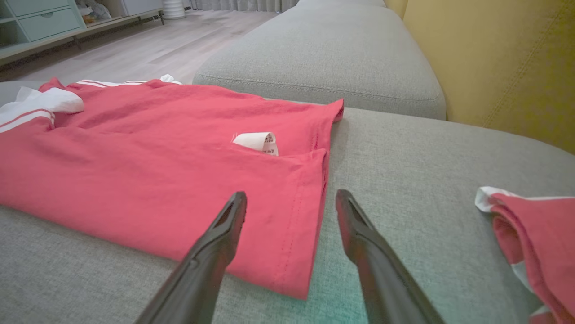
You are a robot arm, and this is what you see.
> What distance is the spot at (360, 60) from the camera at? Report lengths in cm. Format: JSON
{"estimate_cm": 45.2}
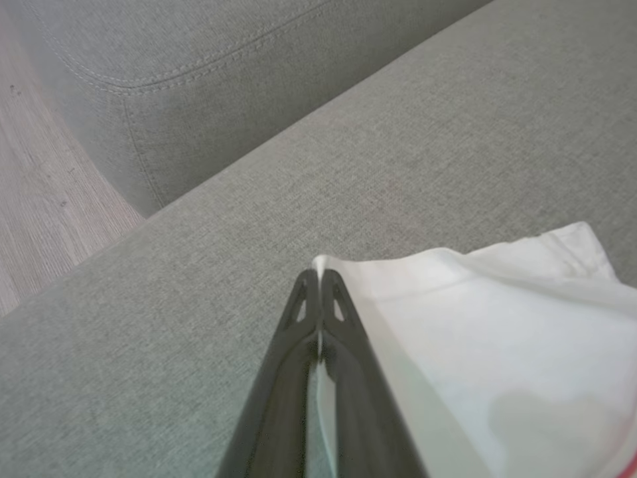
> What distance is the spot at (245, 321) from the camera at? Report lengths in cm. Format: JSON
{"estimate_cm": 12.8}
